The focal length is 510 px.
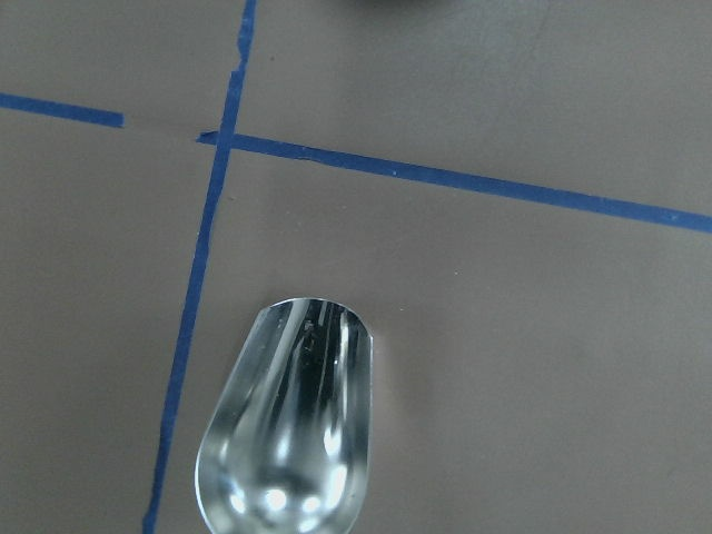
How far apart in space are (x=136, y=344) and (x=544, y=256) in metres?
0.27

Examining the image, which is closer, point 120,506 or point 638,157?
point 638,157

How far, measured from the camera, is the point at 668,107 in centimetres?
31.2

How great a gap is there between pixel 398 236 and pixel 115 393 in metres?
0.22

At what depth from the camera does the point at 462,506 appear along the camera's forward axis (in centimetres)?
32.2

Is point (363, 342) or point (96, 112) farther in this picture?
point (96, 112)

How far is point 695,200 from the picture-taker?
31.0cm

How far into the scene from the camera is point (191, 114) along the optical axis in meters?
0.34

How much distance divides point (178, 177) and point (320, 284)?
0.391 ft

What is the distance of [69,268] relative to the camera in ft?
1.15

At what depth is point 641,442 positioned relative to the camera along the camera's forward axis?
312 mm

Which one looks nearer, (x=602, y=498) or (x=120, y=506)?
(x=602, y=498)

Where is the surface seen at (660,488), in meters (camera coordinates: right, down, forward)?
(0.184, 0.136, 0.311)

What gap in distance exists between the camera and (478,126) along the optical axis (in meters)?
0.32

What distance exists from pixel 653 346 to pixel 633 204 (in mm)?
87

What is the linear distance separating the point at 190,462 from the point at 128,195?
182mm

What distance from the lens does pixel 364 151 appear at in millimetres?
330

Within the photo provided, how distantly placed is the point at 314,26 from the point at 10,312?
0.928ft

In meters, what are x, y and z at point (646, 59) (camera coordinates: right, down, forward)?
(0.177, -0.126, 0.314)

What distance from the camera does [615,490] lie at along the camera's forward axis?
0.31 m

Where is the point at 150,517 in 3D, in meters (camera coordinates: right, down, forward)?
(-0.137, 0.168, 0.340)
